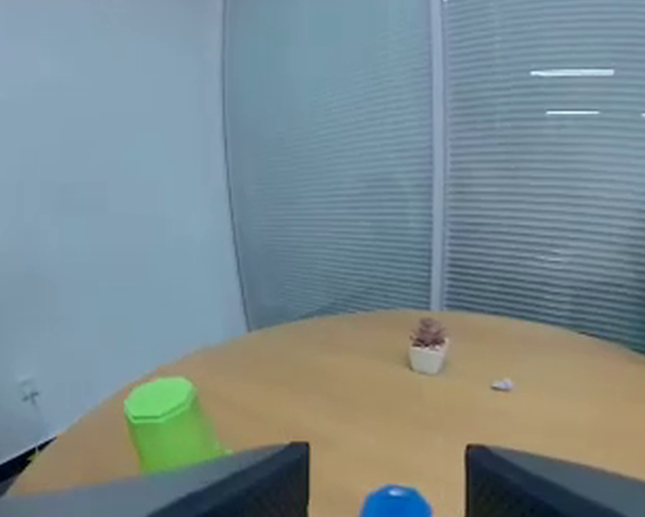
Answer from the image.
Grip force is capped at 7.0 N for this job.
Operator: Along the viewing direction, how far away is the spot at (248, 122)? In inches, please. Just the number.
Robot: 56.2
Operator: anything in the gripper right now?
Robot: No, nothing appears to be held between the two dark fingers.
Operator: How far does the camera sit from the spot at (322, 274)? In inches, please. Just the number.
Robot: 51.3
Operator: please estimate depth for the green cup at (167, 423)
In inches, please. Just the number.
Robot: 7.0
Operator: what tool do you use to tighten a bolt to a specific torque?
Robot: A torque wrench
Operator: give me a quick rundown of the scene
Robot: A light wood table with a curved edge has an upside-down green cup on the left, a small potted plant in a white pot toward the back, and a small pale object near the plant. Something blue pokes into view at the bottom between the gripper fingers. Behind the table are a plain pale wall and glass panels with horizontal blinds or stripes.
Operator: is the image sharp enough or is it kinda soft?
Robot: It's a bit soft and low-res, but the lighting is even enough to make out the main objects.
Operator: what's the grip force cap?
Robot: 7.0 N
